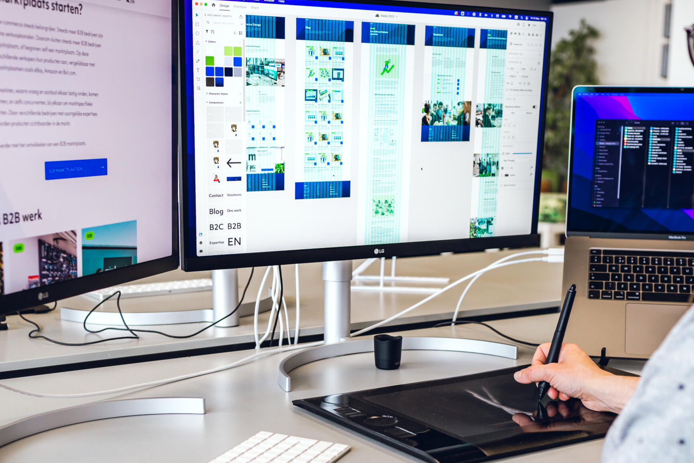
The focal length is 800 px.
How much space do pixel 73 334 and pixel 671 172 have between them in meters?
1.06

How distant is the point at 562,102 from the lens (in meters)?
5.26

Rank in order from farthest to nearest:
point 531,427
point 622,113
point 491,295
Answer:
point 491,295 > point 622,113 > point 531,427

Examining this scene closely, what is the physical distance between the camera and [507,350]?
129 cm

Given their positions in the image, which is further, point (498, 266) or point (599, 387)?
point (498, 266)

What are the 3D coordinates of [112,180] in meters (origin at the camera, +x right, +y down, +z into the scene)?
(-0.28, -0.06, 0.99)

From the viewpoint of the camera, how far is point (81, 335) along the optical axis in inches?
53.6

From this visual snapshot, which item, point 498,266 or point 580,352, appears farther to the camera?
point 498,266

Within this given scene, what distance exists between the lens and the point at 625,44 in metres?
5.00

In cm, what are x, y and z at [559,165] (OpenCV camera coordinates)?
(139, -43, 519)

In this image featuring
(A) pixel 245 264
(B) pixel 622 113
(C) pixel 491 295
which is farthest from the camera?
(C) pixel 491 295

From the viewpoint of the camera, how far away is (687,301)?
131cm

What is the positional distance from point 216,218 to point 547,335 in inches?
25.6

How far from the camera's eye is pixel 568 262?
1383mm

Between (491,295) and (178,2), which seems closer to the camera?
(178,2)

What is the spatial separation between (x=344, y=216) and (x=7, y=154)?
514 millimetres

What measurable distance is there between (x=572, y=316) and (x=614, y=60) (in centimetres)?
415

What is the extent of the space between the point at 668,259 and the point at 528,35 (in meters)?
0.45

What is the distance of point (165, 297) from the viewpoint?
165cm

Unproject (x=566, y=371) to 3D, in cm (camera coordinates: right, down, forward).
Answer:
(30, 19, 107)

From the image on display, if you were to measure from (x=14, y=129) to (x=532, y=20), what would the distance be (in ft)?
2.68

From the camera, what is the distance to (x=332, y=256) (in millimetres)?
1226

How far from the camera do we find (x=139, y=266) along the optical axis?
104 centimetres
